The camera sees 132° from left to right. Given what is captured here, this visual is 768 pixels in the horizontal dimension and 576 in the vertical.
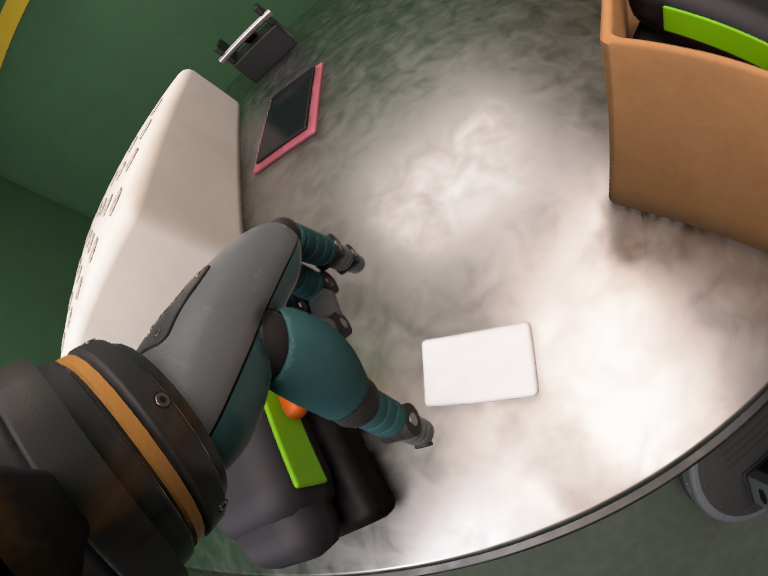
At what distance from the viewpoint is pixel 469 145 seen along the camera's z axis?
1.465ft

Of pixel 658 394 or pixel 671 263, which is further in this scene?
pixel 671 263

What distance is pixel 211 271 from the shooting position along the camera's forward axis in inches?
3.89

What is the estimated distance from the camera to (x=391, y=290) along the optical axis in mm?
447

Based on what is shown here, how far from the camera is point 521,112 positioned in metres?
0.41

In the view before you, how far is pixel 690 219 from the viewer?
24.1 centimetres

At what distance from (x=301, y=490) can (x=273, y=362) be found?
0.26 metres

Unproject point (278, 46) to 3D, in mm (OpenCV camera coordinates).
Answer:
(-413, -946, 1018)

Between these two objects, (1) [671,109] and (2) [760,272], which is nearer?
(1) [671,109]

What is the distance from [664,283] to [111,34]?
2.66 metres

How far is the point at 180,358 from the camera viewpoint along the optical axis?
0.227ft

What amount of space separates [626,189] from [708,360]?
0.645 feet

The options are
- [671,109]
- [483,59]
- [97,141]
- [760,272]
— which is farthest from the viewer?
[97,141]

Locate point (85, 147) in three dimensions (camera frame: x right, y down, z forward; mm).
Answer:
(-2202, -1036, 1589)

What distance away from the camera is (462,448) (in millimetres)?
331

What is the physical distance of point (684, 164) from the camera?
18.8cm

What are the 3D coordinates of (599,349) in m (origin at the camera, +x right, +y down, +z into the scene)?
(0.218, 0.062, 0.284)

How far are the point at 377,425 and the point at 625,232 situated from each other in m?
0.34

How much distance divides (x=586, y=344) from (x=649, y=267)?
0.361 ft

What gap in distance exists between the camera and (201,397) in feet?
0.22

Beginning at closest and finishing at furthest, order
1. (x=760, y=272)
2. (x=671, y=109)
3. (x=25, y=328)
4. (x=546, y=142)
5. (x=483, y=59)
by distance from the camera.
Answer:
(x=671, y=109)
(x=760, y=272)
(x=546, y=142)
(x=483, y=59)
(x=25, y=328)

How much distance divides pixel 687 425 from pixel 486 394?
0.22 meters

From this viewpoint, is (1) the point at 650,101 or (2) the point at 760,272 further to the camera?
(2) the point at 760,272
